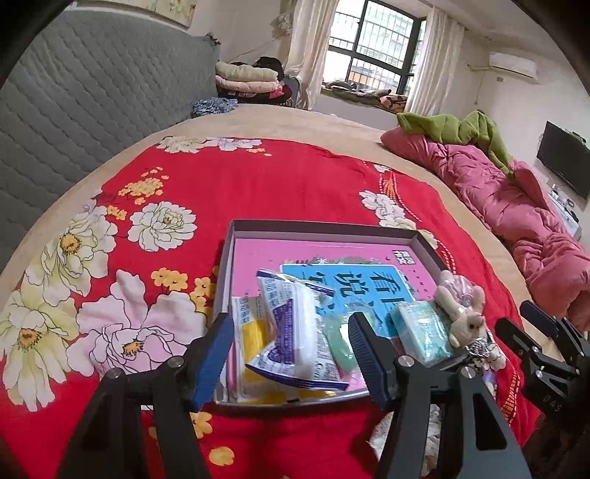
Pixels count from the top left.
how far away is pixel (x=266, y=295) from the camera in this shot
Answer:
18.9 cm
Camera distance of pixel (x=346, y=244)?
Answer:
32.5 cm
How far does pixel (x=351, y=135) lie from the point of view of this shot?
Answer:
102.4 cm
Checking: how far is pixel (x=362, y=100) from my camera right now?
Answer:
221.9 cm
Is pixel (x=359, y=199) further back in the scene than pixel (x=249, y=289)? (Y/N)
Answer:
Y
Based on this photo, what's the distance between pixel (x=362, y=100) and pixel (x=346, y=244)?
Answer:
281.6 cm
